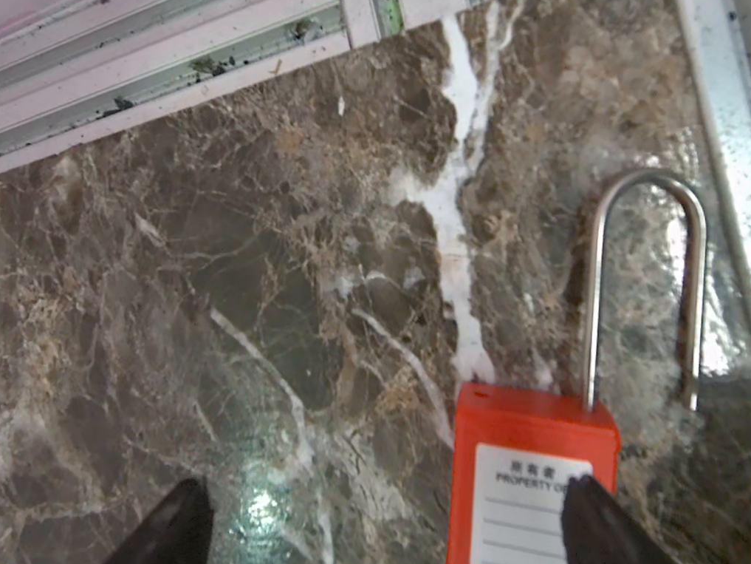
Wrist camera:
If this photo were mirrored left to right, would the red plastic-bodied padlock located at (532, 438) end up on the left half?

Yes.

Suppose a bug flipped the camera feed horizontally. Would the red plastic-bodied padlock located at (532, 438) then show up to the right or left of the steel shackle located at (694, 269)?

Right.

